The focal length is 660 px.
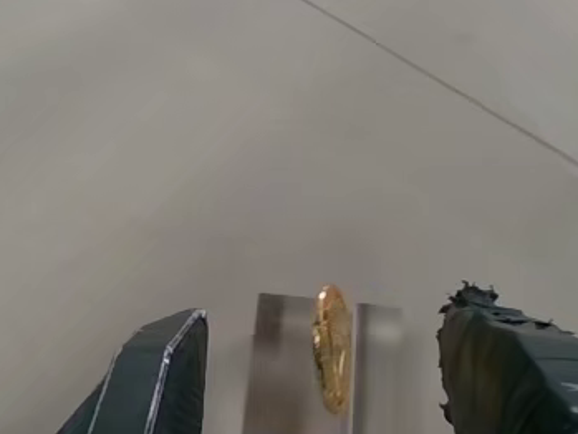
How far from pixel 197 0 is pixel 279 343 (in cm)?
11.7

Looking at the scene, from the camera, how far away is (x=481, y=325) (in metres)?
0.088

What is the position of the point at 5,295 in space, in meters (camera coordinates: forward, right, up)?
(0.143, -0.063, -0.017)

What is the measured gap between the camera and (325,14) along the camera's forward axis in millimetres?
209

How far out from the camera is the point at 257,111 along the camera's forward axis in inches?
7.22

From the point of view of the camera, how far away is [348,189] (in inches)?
6.68

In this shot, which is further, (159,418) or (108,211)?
(108,211)

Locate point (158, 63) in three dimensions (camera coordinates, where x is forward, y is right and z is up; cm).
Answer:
(19.1, -3.7, 4.3)

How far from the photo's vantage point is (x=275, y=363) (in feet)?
0.453

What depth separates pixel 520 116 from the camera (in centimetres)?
19.0

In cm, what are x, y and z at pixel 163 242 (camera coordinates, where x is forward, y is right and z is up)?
(15.5, -3.0, -0.6)

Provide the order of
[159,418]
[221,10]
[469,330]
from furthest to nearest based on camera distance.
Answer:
[221,10] > [469,330] > [159,418]

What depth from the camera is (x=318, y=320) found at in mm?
137

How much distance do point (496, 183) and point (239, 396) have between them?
89mm

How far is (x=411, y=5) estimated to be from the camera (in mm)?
213

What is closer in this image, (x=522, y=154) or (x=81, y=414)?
(x=81, y=414)

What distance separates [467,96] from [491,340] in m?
0.124

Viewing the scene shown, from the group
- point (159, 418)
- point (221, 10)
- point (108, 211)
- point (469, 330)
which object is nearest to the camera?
point (159, 418)

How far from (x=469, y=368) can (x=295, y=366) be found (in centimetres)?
5.6

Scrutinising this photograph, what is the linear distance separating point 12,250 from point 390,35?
0.125 m

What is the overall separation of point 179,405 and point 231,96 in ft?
0.400

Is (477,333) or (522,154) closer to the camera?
(477,333)

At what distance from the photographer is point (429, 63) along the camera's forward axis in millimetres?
200
